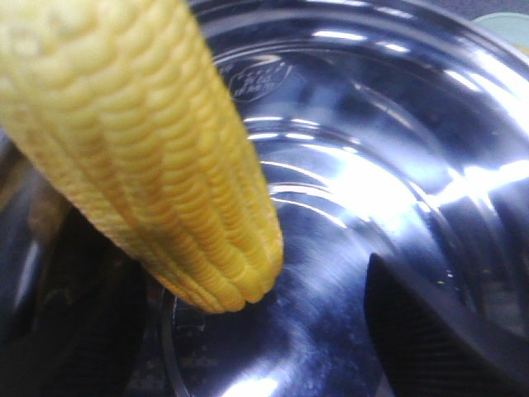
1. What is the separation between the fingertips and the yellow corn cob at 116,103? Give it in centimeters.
7.1
